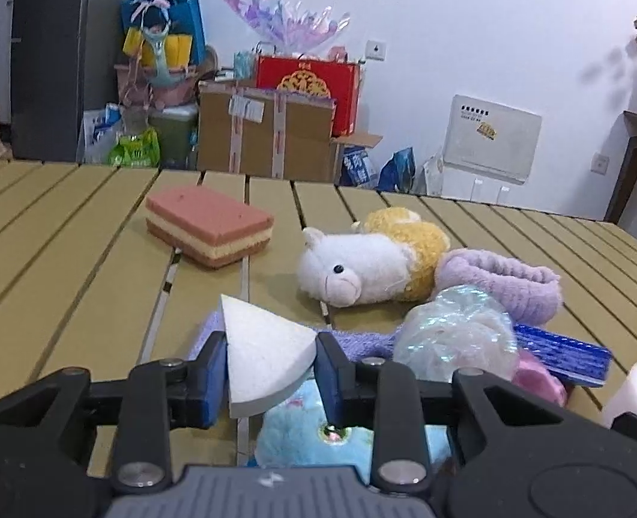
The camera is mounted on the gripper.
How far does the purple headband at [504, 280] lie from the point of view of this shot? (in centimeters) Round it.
29cm

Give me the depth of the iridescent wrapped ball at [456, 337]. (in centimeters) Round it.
19cm

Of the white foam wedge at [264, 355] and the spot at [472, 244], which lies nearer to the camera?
The white foam wedge at [264, 355]

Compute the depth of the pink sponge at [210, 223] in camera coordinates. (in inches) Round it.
14in

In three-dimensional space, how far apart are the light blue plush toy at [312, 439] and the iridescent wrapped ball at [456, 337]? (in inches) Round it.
3in

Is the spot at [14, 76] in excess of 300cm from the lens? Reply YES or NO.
NO

